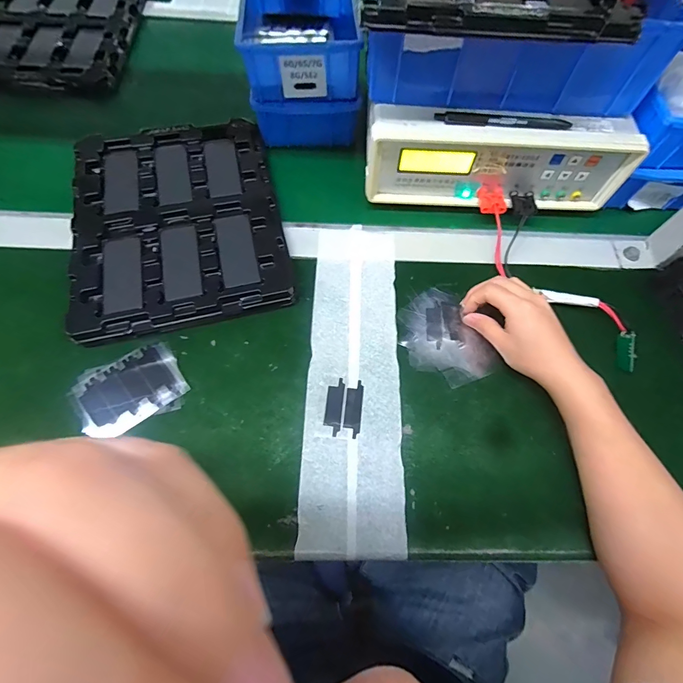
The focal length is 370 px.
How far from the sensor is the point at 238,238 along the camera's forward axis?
41.0 cm

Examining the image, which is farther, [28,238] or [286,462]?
[28,238]

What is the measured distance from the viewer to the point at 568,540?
1.003ft

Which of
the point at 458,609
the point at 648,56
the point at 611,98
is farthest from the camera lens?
the point at 458,609

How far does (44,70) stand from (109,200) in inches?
12.14

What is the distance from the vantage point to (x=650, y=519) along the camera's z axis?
0.27m

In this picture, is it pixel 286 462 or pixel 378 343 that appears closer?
pixel 286 462

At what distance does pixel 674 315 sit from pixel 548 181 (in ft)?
0.65

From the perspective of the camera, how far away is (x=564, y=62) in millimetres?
332

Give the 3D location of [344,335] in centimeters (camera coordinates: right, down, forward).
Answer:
(0.4, -0.7, 38.6)

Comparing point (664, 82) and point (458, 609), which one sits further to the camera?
point (458, 609)

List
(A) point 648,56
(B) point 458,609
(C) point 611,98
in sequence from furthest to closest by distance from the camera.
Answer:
(B) point 458,609, (C) point 611,98, (A) point 648,56

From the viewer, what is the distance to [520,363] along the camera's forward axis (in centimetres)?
34.0

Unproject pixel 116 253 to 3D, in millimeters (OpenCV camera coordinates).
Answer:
(-236, -92, 396)

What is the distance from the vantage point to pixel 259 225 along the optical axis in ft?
1.36

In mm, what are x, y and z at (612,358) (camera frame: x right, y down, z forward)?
(287, 18, 378)

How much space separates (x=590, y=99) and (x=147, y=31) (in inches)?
25.27

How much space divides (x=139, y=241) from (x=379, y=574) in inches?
20.92

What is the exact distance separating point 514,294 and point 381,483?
21.3 centimetres

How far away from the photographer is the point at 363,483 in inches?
12.85

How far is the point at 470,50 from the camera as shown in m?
0.33

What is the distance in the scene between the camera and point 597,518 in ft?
0.96

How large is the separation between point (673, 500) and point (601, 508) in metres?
0.05
